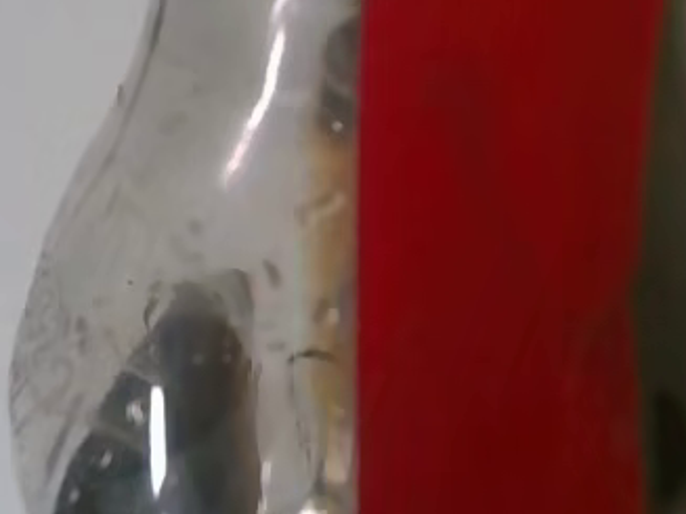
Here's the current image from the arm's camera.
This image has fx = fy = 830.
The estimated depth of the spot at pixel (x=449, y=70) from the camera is 17.5 cm.
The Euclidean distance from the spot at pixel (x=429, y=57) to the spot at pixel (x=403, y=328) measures 6.3 cm.
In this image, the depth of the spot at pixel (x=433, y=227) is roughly 16.3 cm.
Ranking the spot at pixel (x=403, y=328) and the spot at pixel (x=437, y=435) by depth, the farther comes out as the spot at pixel (x=403, y=328).
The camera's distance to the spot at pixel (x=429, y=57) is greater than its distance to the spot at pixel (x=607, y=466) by 7.1 cm.
